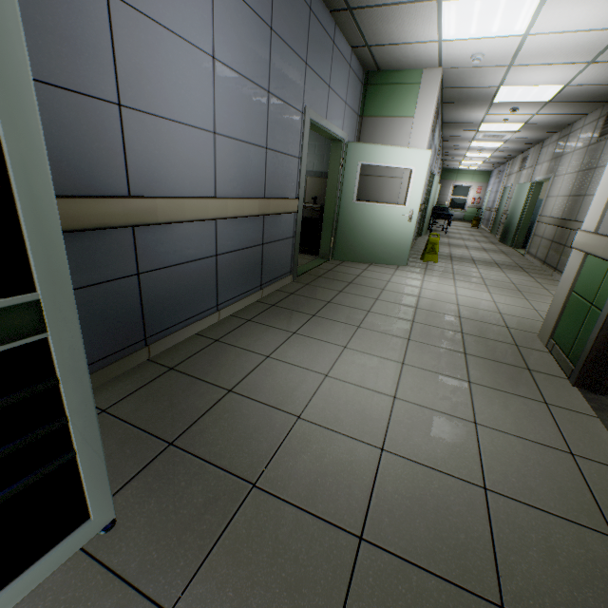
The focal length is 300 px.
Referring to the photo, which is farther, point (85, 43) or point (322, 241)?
point (322, 241)

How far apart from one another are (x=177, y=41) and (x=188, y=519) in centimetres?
265

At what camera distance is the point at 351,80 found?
4.91m

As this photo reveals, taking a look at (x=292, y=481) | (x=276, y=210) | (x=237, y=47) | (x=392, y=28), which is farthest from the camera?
(x=392, y=28)

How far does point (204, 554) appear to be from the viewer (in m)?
1.12

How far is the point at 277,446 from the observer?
161 cm

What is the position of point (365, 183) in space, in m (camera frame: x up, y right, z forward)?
(2.36, 1.21, 5.98)

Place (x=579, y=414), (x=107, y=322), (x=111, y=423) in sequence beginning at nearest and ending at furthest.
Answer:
(x=111, y=423) → (x=107, y=322) → (x=579, y=414)

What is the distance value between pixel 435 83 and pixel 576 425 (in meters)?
5.43

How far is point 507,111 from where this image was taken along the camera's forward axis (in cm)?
691

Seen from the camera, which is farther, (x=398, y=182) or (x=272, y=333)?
(x=398, y=182)

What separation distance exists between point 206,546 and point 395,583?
70cm

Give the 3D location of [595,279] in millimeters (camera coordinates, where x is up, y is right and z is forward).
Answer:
(200, 2406, 2512)

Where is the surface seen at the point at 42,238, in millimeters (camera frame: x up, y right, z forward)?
(165, -664, 771)

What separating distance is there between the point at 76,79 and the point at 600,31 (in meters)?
5.46

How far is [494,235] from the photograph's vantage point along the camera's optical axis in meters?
13.7

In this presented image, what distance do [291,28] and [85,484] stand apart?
13.0 feet

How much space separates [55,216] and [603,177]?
394 centimetres

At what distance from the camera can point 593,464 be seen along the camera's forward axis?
169 cm

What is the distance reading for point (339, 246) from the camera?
573cm

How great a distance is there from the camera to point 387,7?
3.49 metres

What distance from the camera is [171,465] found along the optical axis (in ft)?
4.74

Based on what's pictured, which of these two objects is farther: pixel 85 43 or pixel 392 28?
pixel 392 28
